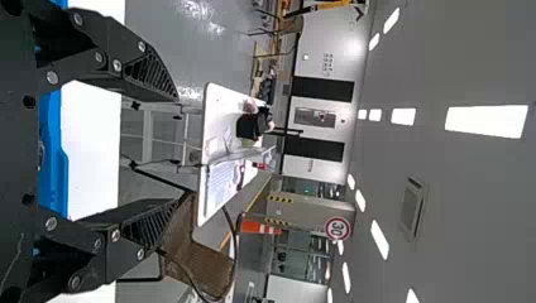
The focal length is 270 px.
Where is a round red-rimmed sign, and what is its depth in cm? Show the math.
Location: (338, 224)
Edges: (325, 229), (350, 229)
Size in the image = 350 - 325 = 25 px
True size ≈ 45.9 cm
Distance from the camera = focal length * true size / size in the image = 270 * 45.9 / 25 = 495.7 cm
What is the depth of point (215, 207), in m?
1.301
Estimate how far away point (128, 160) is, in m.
1.209
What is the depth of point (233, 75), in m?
3.583
